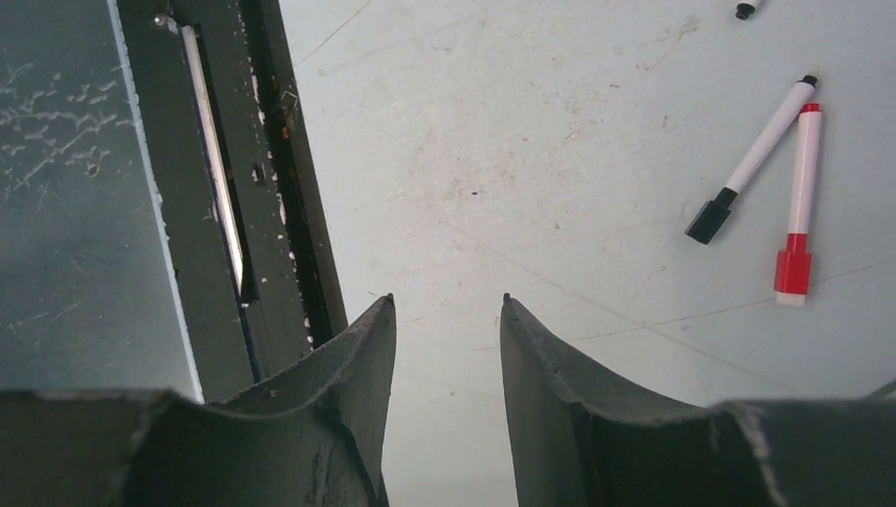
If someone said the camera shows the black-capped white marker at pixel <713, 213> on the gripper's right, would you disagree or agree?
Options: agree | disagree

agree

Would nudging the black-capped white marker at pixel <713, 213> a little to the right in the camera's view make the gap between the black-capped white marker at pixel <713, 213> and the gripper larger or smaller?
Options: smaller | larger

larger

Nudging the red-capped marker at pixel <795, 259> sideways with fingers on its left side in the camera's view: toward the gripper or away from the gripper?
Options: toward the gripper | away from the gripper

away from the gripper

